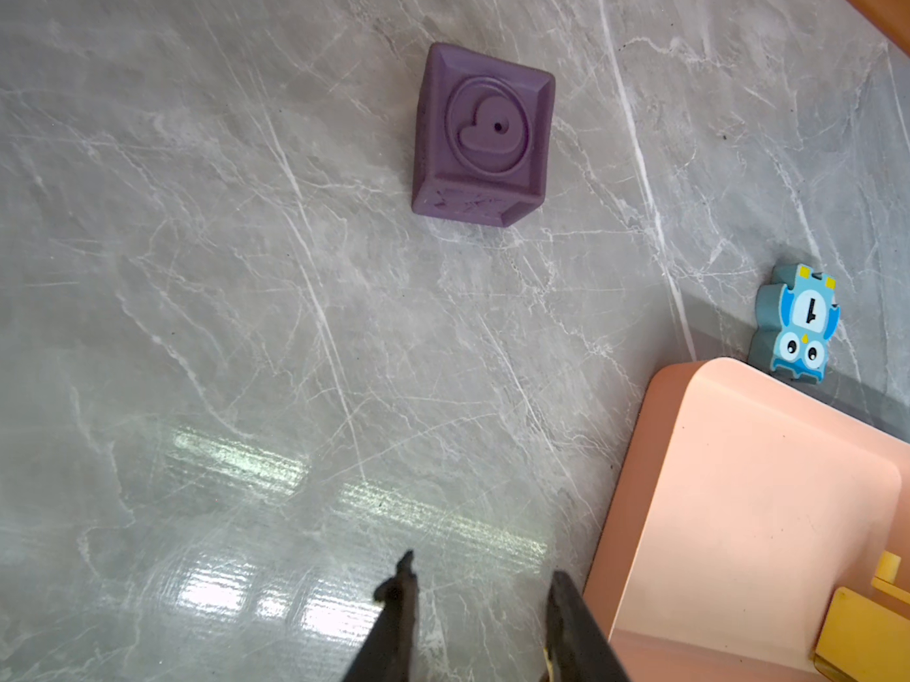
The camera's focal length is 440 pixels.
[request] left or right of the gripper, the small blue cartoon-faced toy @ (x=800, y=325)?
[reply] right
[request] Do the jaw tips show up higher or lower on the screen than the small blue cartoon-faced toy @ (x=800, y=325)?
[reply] lower
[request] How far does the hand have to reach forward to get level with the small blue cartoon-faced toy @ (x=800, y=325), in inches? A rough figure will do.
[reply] 8 inches
